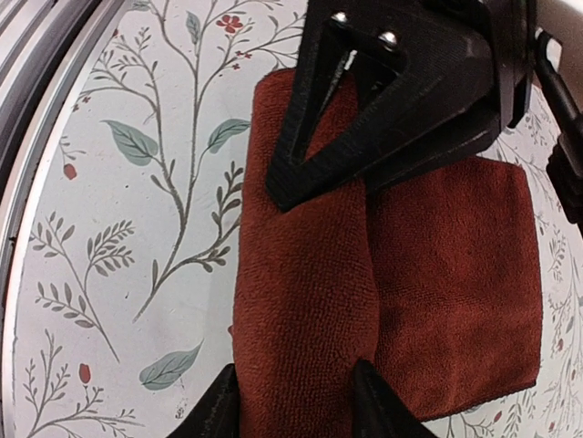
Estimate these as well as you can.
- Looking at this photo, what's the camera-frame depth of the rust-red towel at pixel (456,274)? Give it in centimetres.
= 14.4
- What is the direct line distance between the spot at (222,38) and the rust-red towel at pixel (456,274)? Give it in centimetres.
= 18.1
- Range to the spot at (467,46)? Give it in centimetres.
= 5.8
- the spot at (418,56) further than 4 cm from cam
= Yes.
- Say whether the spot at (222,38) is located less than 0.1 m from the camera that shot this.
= No.
